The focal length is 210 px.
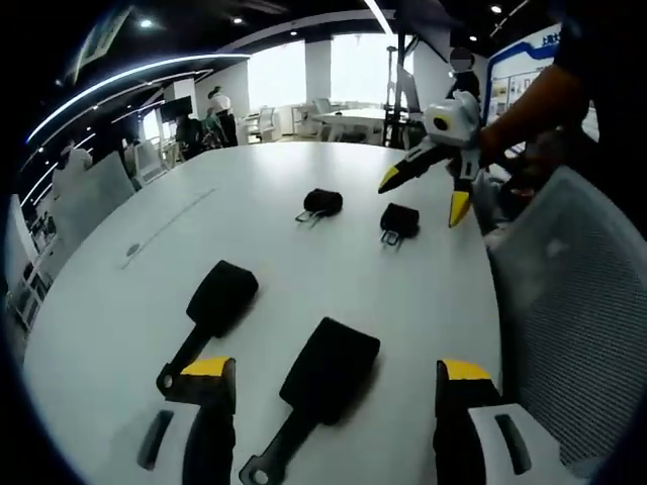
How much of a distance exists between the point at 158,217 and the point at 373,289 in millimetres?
479

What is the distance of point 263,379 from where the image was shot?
0.15m

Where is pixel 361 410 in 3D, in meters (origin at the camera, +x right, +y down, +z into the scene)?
(0.020, 0.112, 0.128)

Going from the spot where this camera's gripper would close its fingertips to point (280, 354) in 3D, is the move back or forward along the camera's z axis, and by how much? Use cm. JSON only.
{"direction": "forward", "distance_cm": 4.8}

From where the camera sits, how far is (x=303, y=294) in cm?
20.9

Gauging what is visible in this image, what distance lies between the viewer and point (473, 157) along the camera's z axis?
0.23 meters

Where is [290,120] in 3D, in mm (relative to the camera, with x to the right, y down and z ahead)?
(-994, -3159, 4096)

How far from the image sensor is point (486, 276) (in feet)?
0.70

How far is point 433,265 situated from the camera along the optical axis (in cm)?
23.2

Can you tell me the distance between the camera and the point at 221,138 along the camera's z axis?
2.52 meters

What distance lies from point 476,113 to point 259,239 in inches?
14.02

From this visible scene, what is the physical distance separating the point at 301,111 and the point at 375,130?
2.16 metres

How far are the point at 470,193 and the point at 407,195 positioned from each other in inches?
5.32

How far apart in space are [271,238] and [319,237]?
0.215ft

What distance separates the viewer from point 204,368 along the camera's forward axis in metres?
0.08

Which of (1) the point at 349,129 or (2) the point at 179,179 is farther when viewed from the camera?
(1) the point at 349,129

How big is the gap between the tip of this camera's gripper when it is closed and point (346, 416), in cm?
5.8

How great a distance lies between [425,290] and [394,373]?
95 millimetres

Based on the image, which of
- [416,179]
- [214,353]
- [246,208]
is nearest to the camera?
[214,353]

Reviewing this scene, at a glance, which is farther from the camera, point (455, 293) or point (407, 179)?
point (407, 179)

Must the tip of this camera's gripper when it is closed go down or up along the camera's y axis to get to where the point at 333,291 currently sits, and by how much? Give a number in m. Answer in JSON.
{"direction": "up", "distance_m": 0.026}

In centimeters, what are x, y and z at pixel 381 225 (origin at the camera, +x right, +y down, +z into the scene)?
(6.5, -4.4, 28.4)

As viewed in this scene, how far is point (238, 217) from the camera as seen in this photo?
321 mm

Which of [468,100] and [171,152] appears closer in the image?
[468,100]

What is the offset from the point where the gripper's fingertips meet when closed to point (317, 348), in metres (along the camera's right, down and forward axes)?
(-0.015, 0.004, 0.025)

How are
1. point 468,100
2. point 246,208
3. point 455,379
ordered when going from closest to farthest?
point 455,379, point 468,100, point 246,208

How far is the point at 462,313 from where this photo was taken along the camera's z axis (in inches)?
7.19
